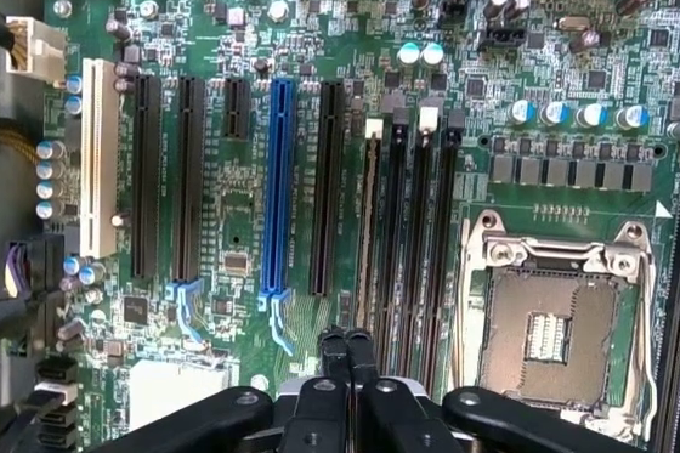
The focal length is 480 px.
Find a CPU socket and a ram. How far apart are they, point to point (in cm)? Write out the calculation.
CPU socket: pixel (551, 327), depth ~ 19.6 cm
Ram: pixel (370, 222), depth ~ 20.1 cm
Offset across the image ~ 8.6 cm
Depth offset = 20.1 - 19.6 = 0.5 cm
Distance = sqrt(offset across the image**2 + depth offset**2) = sqrt(8.6**2 + 0.5**2) = 8.6 cm
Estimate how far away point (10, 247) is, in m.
0.202
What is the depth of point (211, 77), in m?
0.209
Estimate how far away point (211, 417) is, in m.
0.094
